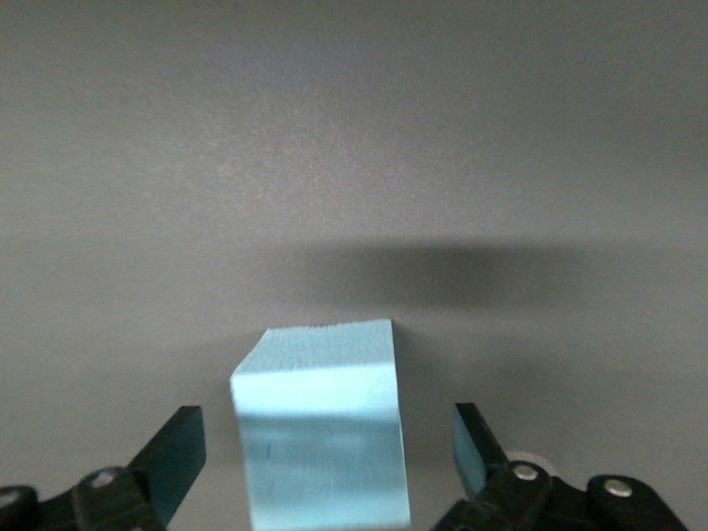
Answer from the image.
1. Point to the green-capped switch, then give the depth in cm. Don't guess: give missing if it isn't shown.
missing
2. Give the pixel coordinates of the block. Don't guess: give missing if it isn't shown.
321,438
